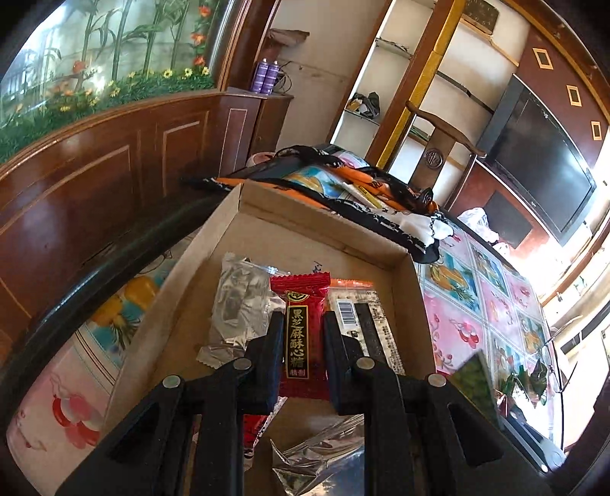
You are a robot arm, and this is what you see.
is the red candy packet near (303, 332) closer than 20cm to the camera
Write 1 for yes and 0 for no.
1
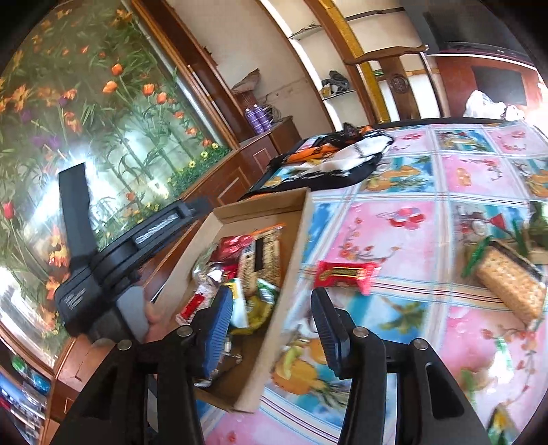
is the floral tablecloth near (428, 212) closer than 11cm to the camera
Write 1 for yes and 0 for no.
0
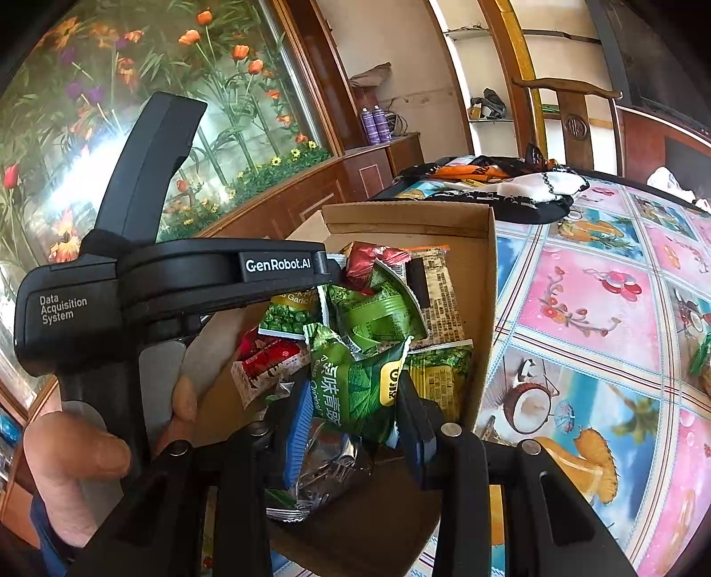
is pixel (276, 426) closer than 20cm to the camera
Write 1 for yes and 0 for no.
1
